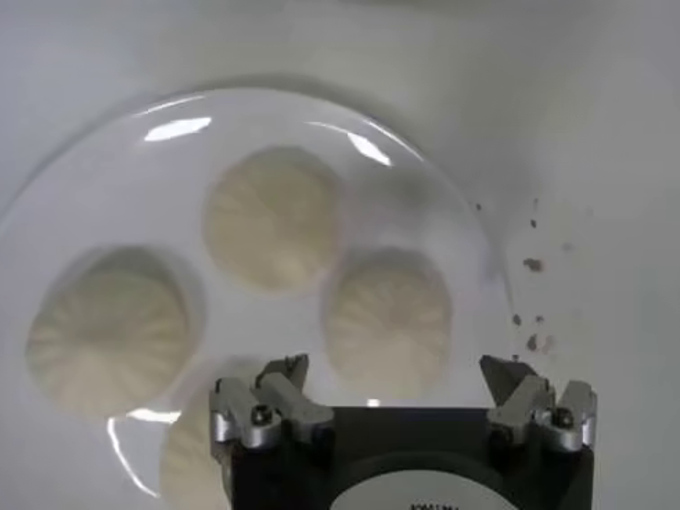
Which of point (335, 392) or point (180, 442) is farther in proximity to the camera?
point (335, 392)

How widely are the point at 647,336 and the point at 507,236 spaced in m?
0.132

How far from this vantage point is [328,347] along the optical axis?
298 millimetres

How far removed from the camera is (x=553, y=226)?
1.062 feet

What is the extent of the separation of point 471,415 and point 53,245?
0.803 ft

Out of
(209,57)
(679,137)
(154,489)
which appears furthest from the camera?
(679,137)

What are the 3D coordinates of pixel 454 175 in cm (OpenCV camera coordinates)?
(8.2, -5.6, 32.0)

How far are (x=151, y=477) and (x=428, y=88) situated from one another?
31.0 centimetres

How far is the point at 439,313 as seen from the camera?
302mm

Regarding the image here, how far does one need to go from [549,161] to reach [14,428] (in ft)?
1.231

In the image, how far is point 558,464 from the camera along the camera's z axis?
135 mm

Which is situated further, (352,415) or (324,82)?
(324,82)

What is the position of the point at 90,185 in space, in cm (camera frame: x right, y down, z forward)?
(-14.2, -4.0, 27.3)

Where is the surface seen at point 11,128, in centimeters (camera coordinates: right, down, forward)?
(-20.0, -7.7, 29.6)

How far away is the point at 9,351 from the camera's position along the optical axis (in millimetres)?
264

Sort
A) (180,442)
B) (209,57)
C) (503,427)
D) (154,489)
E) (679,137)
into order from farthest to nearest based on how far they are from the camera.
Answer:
(679,137) > (209,57) > (154,489) > (180,442) > (503,427)

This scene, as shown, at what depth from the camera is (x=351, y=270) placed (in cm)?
30.1

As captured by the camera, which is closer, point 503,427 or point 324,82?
point 503,427

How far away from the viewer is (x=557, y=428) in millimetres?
142

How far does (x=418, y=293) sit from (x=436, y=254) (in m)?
0.028

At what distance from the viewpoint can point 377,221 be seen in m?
0.301

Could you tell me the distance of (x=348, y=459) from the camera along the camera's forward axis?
0.452 ft

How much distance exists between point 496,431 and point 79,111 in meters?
0.302
